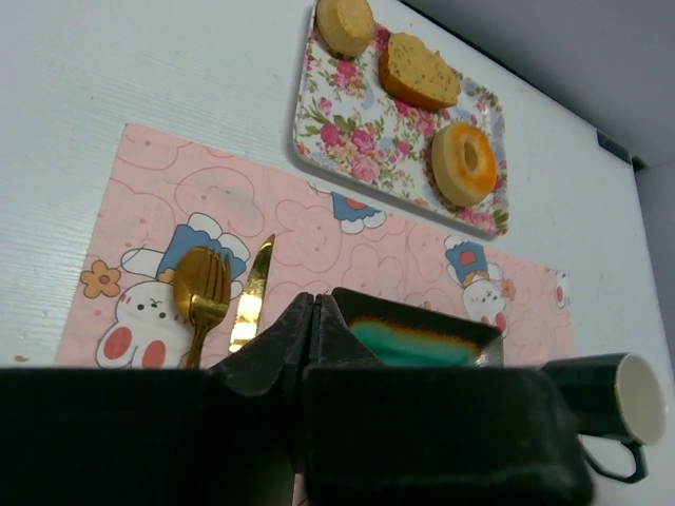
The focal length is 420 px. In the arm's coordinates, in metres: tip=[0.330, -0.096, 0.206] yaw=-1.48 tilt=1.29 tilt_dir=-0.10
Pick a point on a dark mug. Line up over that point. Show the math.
Dark mug: pixel (613, 394)
Going straight down, the gripper lands at: (189, 353)
Gap right in the image ≈ 0.354 m
Gap up in the image ≈ -0.026 m
Image right, in the arm's axes = (cos(yaw), sin(yaw)) = (cos(-1.48), sin(-1.48)) = (0.091, -0.996)
Image up, in the arm's axes = (-sin(yaw), cos(yaw)) = (0.996, 0.091)
Move = gap right · image right + gap up · image up = 0.354 · (0.091, -0.996) + (-0.026) · (0.996, 0.091) = (0.006, -0.355) m
Target = tip + move = (0.330, -0.096) + (0.006, -0.355) = (0.336, -0.451) m
Length of the move = √(0.006² + (-0.355)²) = 0.355 m
Already lined up (within 0.02 m)? 0.355 ≥ 0.02, so no
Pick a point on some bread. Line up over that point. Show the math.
Bread: pixel (416, 76)
Going straight down, the gripper lands at: (189, 353)
Gap right in the image ≈ 0.206 m
Gap up in the image ≈ 0.317 m
Image right, in the arm's axes = (cos(yaw), sin(yaw)) = (cos(-1.48), sin(-1.48)) = (0.091, -0.996)
Image up, in the arm's axes = (-sin(yaw), cos(yaw)) = (0.996, 0.091)
Move = gap right · image right + gap up · image up = 0.206 · (0.091, -0.996) + 0.317 · (0.996, 0.091) = (0.334, -0.176) m
Target = tip + move = (0.330, -0.096) + (0.334, -0.176) = (0.664, -0.272) m
Length of the move = √(0.334² + (-0.176)²) = 0.378 m
Already lined up (within 0.02 m)? 0.378 ≥ 0.02, so no
